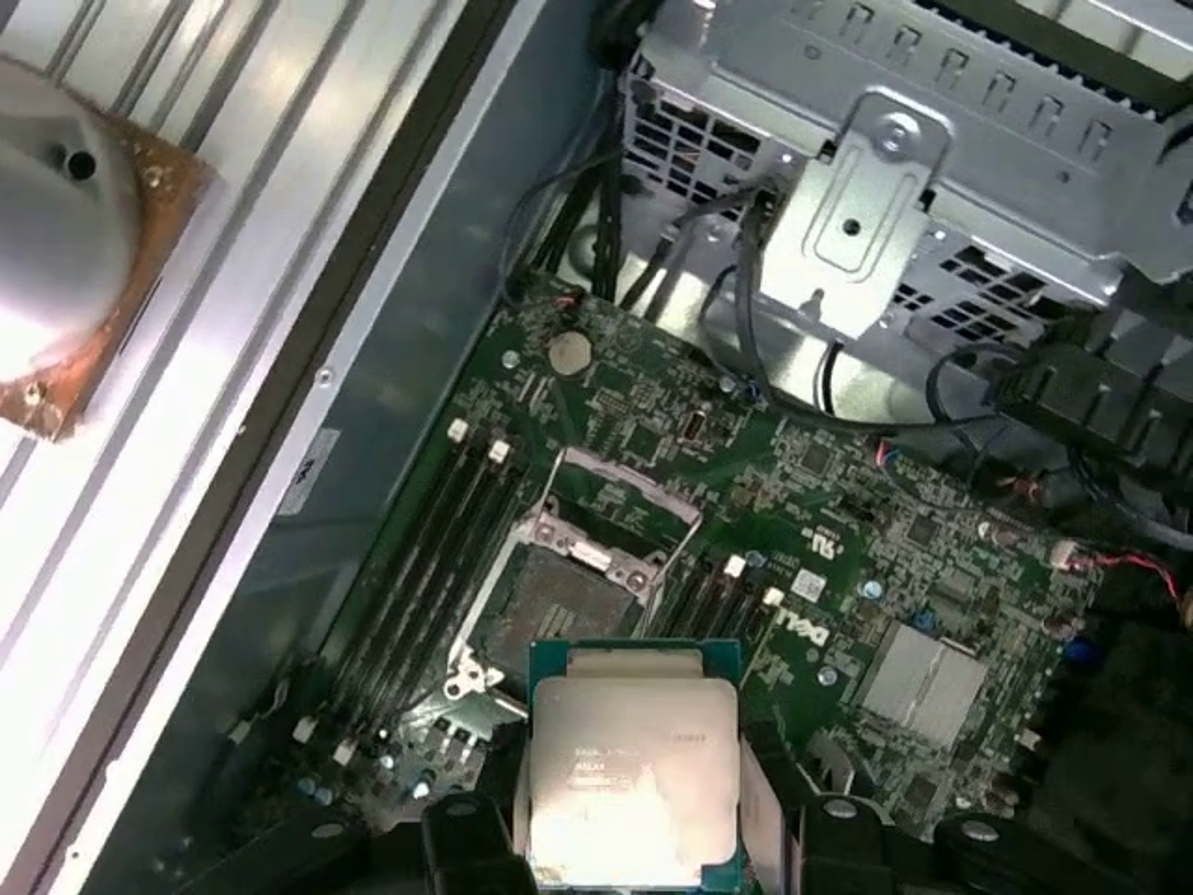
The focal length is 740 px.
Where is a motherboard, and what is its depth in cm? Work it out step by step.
Position in the image: (636, 437)
Edges: (391, 515), (1009, 813)
Size in pixels = sqrt((1009 - 391)**2 + (813 - 515)**2) = 686 px
Actual size ~ 30.8 cm
Distance = focal length * actual size / size in pixels = 740 * 30.8 / 686 = 33.2 cm
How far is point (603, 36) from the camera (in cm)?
28.2
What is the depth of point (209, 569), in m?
0.190
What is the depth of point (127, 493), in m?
0.363
